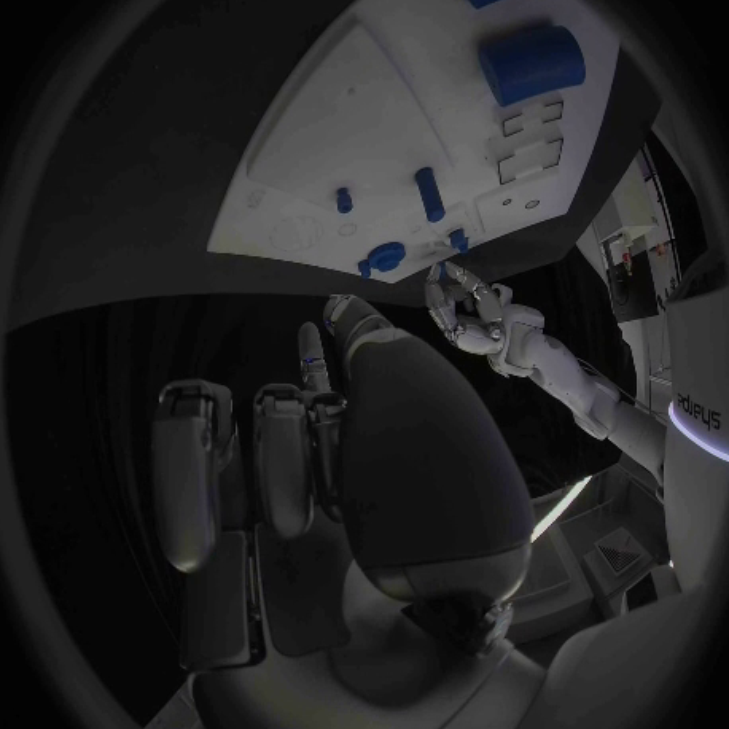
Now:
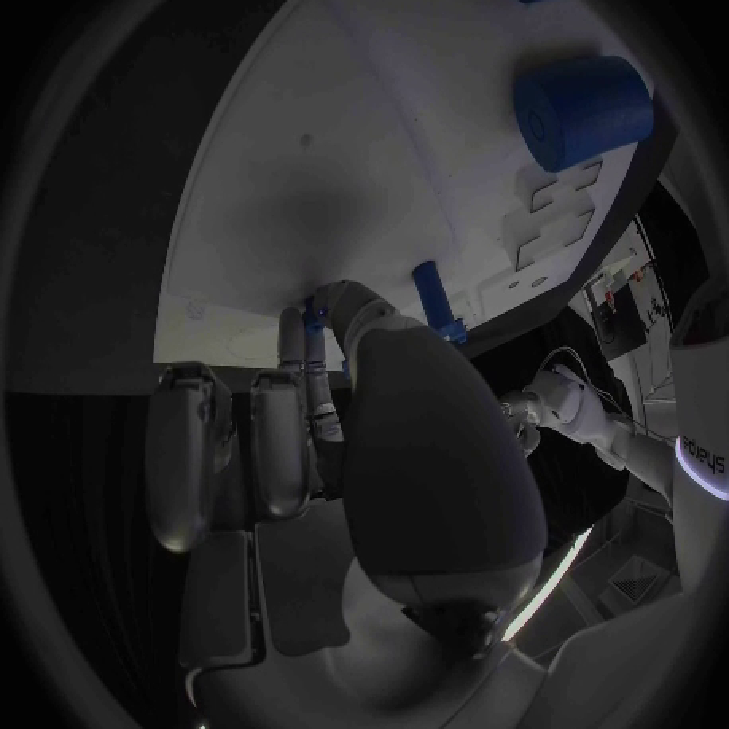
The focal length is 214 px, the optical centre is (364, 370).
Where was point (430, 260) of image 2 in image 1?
[428, 166]
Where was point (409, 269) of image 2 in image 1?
[412, 173]
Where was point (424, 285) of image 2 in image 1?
[423, 183]
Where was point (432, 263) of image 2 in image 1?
[429, 169]
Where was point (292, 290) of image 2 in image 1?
[330, 182]
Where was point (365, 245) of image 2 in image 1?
[381, 152]
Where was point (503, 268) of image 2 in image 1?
[496, 185]
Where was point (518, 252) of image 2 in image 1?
[498, 166]
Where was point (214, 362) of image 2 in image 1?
[256, 253]
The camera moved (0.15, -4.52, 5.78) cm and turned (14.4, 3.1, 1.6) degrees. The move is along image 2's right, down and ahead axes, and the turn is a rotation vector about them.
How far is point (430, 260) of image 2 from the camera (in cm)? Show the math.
In image 1: (428, 166)
Lens distortion: too large to triangulate
Estimated depth ≈ 12.2 cm
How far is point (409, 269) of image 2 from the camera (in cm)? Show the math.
In image 1: (412, 173)
Lens distortion: too large to triangulate
Estimated depth ≈ 12.7 cm
